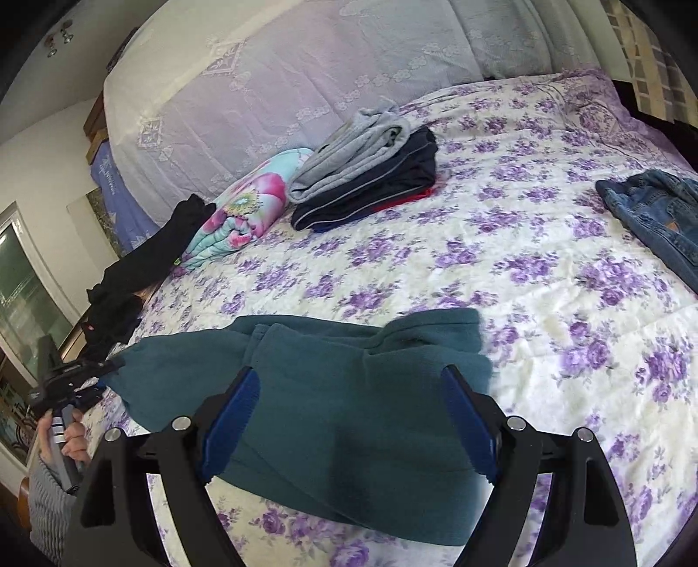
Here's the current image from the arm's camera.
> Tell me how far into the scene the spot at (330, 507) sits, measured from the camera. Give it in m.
0.114
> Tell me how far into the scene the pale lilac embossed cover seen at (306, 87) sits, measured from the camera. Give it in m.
0.631
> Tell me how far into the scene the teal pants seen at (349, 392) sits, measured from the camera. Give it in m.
0.164
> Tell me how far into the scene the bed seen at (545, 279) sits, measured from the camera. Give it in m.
0.181
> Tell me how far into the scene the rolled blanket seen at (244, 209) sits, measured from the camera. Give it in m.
0.524
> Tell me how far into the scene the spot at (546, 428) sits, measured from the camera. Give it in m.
0.105
